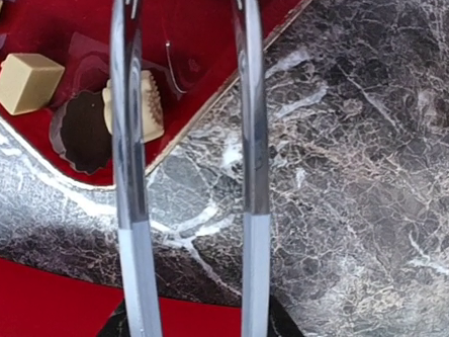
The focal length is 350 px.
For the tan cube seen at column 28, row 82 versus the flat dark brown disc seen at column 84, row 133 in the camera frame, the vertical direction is up.
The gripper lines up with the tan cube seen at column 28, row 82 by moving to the left.
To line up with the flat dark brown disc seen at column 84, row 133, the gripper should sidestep left.
